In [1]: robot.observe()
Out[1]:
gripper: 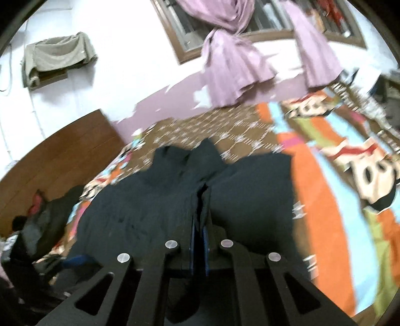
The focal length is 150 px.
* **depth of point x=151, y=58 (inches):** 36
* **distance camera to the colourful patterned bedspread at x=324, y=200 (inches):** 8
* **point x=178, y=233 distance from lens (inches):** 3
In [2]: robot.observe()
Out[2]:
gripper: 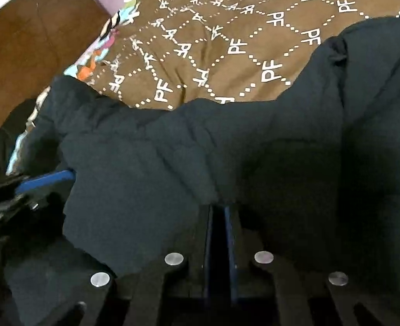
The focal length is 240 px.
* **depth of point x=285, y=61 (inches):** 10
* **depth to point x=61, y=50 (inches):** 36
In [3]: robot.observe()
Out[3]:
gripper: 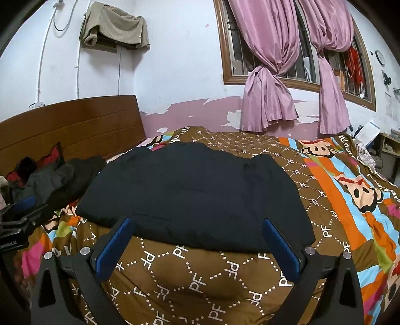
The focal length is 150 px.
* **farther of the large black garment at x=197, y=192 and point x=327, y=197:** point x=327, y=197
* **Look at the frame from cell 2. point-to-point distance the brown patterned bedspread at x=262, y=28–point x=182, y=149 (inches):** 10
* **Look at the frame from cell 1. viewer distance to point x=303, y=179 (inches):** 10
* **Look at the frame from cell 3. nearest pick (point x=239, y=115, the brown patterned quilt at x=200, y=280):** brown patterned quilt at x=200, y=280
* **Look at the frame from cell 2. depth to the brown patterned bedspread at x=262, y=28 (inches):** 11
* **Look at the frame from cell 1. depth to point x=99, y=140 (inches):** 44
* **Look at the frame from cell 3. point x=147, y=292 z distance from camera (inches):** 8
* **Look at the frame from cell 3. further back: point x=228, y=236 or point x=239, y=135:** point x=239, y=135
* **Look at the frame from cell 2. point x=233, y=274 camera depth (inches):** 3
